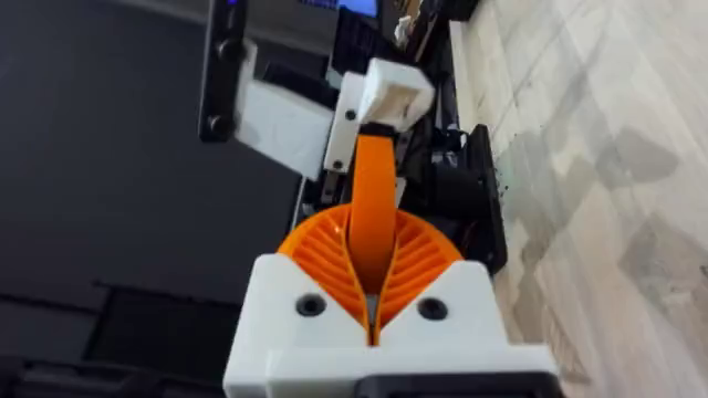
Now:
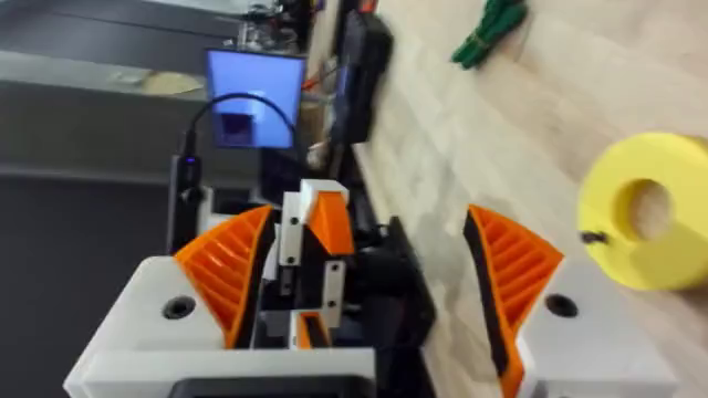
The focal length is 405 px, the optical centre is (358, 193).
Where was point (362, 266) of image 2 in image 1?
[428, 181]
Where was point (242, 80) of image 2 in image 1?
out of view
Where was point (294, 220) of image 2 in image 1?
[351, 114]
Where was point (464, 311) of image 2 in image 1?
[545, 271]
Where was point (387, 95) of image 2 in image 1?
out of view
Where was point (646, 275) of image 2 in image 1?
out of view
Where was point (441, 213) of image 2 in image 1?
[550, 139]
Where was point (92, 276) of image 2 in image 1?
[169, 116]
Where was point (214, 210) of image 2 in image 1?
[255, 75]
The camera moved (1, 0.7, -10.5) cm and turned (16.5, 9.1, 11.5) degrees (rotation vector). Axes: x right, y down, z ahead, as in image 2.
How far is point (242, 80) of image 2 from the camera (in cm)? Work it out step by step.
Match in image 1: out of view, so can't triangulate
Depth ≈ 155.9 cm
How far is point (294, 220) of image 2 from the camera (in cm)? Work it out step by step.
Match in image 1: (351, 114)
Lens distortion: small
Without the rotation = (351, 114) rotated by (-16.5, -9.1, -11.5) degrees = (282, 240)
Parallax in y = 240 - 220 = 20 px
Pixels from centre = 240 - 193 = 47 px
Depth = (focal length · move down - pixels from centre · move ahead) / parallax = (405 · 0.7 - 47 · (-10.5)) / 20 = (283.5 - (-493.5)) / 20 = 777 / 20 = 38.9 cm
